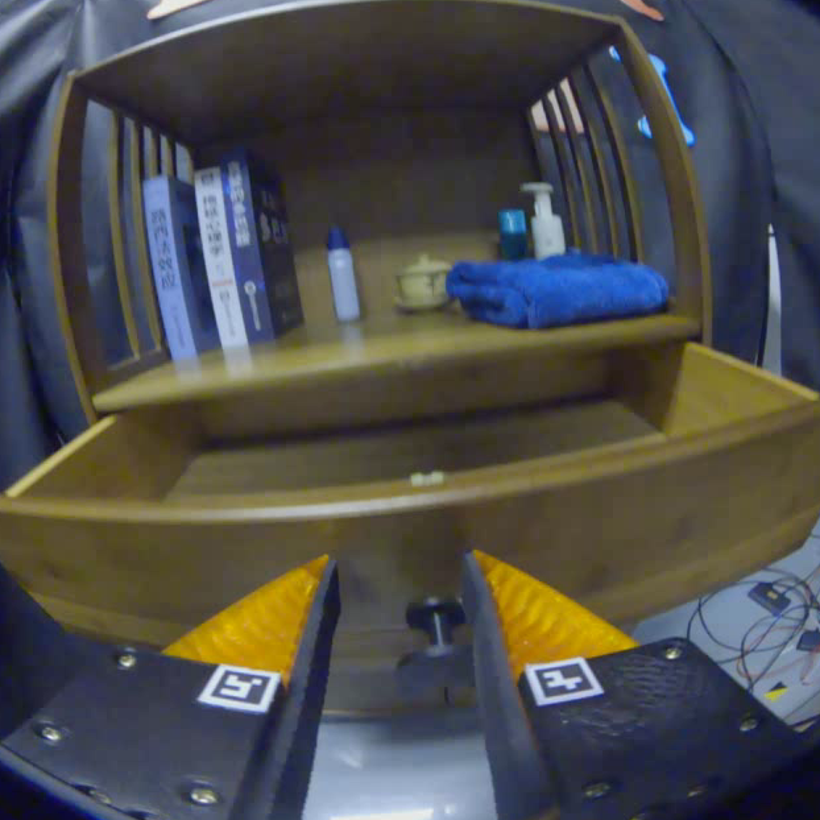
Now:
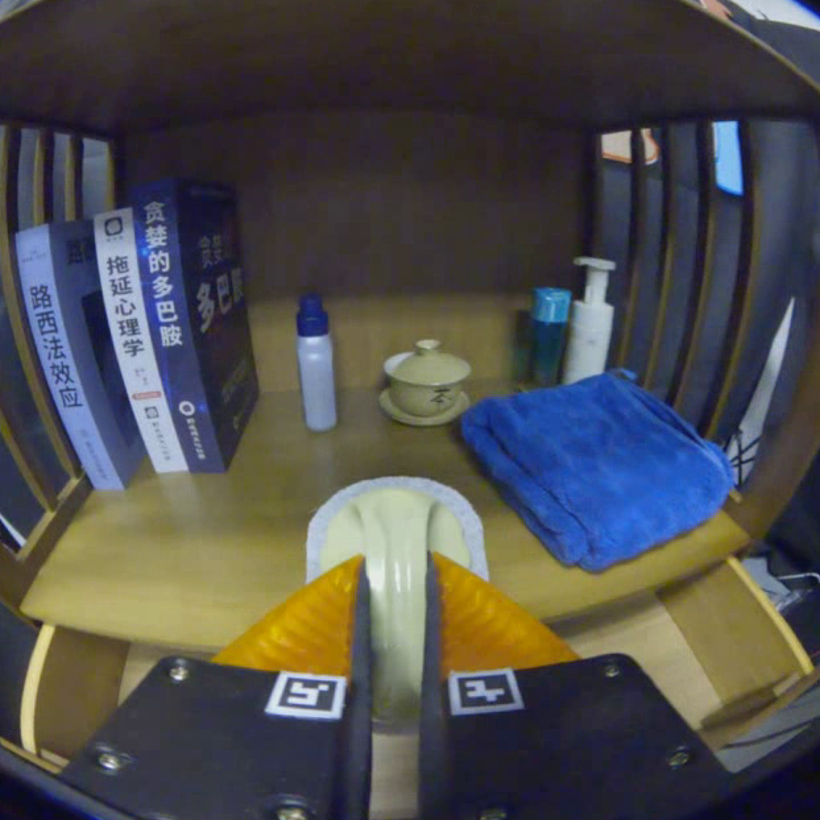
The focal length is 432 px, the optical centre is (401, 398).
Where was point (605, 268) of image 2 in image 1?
[546, 190]
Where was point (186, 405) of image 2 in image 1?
[250, 285]
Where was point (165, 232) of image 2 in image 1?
[241, 178]
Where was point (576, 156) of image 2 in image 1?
[519, 134]
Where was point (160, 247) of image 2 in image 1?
[237, 186]
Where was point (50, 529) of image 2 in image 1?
[135, 365]
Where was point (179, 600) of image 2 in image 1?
[227, 371]
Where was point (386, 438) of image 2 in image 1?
[398, 322]
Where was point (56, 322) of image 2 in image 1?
[167, 231]
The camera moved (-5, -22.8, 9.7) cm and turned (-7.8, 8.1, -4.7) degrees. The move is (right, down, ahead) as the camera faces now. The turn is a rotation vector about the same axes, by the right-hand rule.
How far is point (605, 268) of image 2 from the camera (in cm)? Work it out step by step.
Same point in image 1: (546, 190)
Lens distortion: too large to triangulate
Depth ~ 37.9 cm
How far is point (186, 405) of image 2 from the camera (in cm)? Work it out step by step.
Same point in image 1: (250, 285)
Lens distortion: too large to triangulate
Depth ~ 30.6 cm
